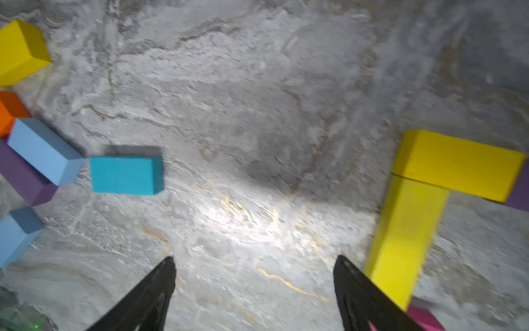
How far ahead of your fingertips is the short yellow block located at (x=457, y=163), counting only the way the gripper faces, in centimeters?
4.4 cm.
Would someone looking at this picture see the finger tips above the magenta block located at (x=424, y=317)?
Yes.
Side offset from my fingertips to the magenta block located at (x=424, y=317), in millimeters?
127 mm right.
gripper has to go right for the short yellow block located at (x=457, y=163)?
Yes.
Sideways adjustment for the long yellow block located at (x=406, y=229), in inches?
4.1 in right.
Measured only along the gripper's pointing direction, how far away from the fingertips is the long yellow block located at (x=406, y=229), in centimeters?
3.4 cm.
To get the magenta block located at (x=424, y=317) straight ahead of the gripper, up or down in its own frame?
Down.
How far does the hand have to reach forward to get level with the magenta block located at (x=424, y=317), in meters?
0.015 m.
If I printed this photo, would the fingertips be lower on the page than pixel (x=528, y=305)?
No.
